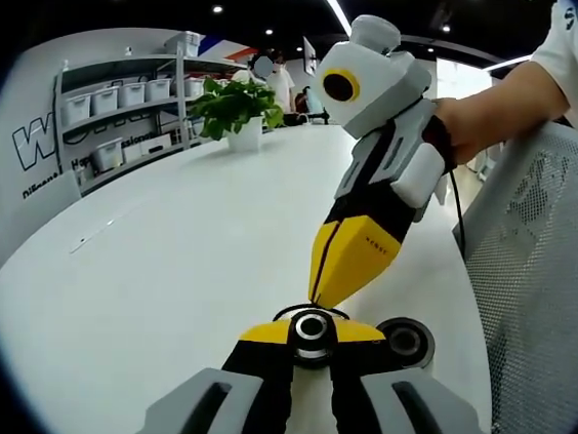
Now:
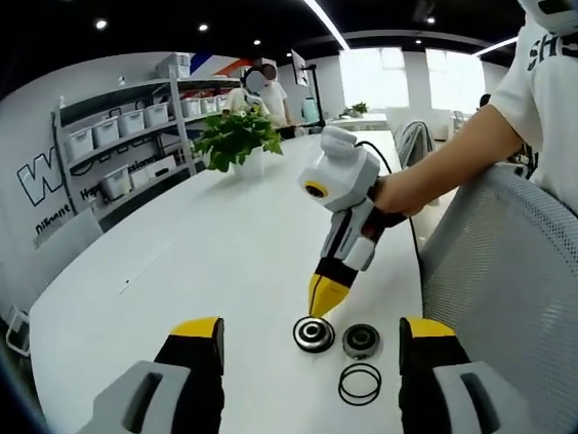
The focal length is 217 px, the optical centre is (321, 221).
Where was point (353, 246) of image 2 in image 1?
[411, 157]
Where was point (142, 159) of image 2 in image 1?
[138, 135]
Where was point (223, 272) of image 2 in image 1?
[189, 234]
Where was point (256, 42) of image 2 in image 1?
[268, 31]
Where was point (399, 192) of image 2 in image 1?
[456, 114]
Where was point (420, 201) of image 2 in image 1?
[475, 141]
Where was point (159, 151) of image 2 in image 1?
[156, 129]
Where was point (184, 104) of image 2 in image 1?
[188, 83]
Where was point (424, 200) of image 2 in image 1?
[482, 141]
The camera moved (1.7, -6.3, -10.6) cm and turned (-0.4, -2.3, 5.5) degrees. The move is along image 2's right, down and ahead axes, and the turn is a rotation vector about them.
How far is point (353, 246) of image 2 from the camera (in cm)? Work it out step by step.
Same point in image 1: (411, 157)
Lens distortion: too large to triangulate
Depth ≈ 20.5 cm
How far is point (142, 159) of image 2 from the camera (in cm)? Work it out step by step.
Same point in image 1: (138, 135)
Lens distortion: too large to triangulate
Depth ≈ 198.3 cm
